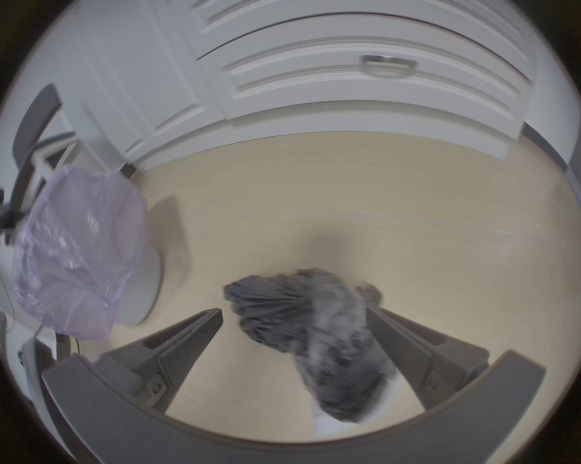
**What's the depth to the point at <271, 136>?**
From the lens, the point at <271, 136> is about 0.403 m away.

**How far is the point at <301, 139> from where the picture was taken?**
As far as I can tell, the point at <301, 139> is 0.359 m from the camera.

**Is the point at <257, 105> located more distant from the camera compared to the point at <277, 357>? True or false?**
true

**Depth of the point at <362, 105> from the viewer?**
As far as I can tell, the point at <362, 105> is 0.266 m from the camera.

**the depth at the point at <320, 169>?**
The point at <320, 169> is at a depth of 0.283 m.

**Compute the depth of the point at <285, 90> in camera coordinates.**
The z-distance from the camera to the point at <285, 90> is 0.273 m.

